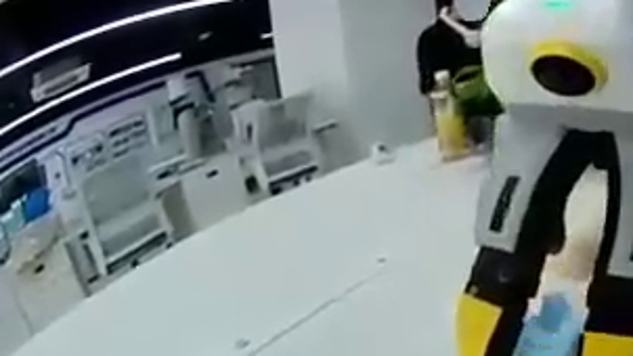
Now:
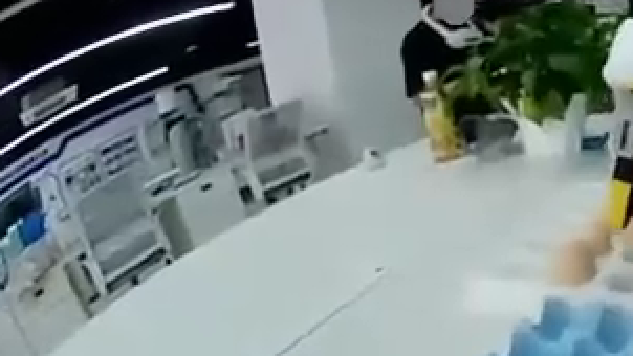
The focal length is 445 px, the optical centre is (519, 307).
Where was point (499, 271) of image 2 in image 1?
hidden
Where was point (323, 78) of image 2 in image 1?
[336, 72]
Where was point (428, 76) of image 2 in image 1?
[440, 76]
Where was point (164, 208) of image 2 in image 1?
[168, 192]
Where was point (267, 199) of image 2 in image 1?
[272, 190]
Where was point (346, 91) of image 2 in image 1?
[359, 86]
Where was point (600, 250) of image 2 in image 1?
hidden
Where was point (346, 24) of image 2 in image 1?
[361, 20]
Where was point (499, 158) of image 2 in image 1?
hidden
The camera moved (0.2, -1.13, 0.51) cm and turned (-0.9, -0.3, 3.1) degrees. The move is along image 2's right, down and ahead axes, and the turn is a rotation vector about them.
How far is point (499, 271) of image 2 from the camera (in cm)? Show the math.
Match in image 1: hidden, so can't triangulate
Depth by eye ~ 41.3 cm
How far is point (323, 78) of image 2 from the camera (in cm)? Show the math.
Match in image 1: (336, 72)
Lens distortion: too large to triangulate
Depth by eye ~ 252.3 cm
